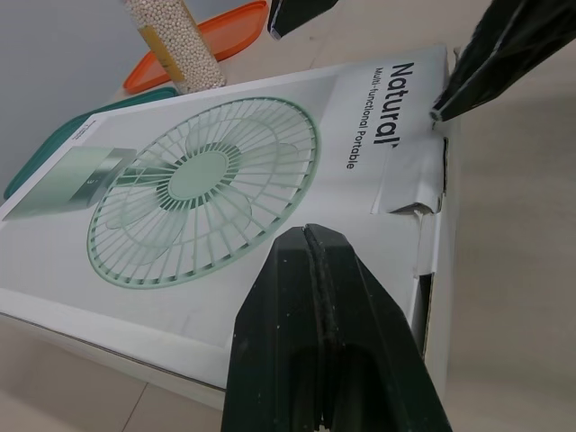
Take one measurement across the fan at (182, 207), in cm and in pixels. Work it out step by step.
Real span ≈ 10.8 cm
Edge pixels: (92, 265), (313, 124)
Span in the image = √((313 − 92)² + (265 − 124)²) = 262 px
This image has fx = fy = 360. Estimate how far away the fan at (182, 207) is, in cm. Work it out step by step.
Distance = focal length × real span / span in the image = 360 × 10.8 / 262 = 14.8 cm
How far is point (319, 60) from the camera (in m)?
0.38
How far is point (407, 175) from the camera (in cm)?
11.4
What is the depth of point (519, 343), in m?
0.15
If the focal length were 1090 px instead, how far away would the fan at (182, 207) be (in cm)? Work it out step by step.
Distance = focal length × real span / span in the image = 1090 × 10.8 / 262 = 44.9 cm
